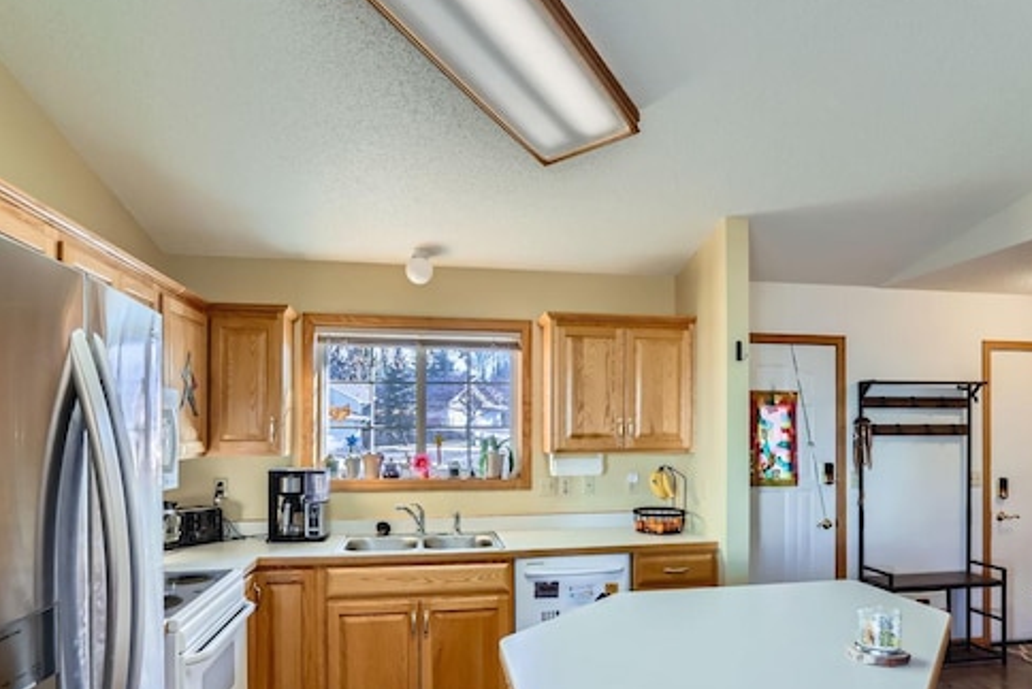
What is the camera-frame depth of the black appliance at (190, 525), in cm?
321.9
